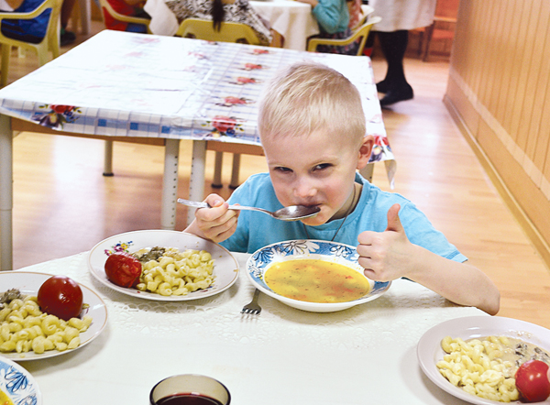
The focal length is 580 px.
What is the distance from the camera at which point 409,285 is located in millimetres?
983

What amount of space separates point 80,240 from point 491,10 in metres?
3.15

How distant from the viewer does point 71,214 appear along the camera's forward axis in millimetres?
2711

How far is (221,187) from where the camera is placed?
3072 millimetres

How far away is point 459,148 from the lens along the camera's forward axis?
13.6 ft

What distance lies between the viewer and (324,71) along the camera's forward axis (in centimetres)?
108

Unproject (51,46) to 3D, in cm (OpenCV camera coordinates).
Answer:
(-154, -108, 400)

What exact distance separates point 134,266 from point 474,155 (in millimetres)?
3569

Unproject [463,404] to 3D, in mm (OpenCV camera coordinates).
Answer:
(228, 245, 705)

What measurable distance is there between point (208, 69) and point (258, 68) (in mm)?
199

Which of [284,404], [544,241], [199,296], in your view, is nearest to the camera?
[284,404]

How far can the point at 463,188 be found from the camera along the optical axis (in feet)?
11.3

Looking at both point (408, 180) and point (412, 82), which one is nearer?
point (408, 180)

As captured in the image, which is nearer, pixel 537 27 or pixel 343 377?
pixel 343 377

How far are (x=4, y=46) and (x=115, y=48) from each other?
7.88 feet

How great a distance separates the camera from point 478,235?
287 cm

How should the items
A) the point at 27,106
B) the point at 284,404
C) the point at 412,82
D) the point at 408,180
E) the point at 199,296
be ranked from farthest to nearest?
the point at 412,82 > the point at 408,180 > the point at 27,106 > the point at 199,296 > the point at 284,404

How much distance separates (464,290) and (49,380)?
2.05 feet

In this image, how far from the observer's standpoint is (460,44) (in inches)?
194

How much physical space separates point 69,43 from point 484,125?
4419 mm

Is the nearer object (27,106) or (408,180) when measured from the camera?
(27,106)

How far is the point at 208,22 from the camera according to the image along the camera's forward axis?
3113 mm

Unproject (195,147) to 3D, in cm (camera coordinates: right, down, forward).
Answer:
(-23, -16, 168)
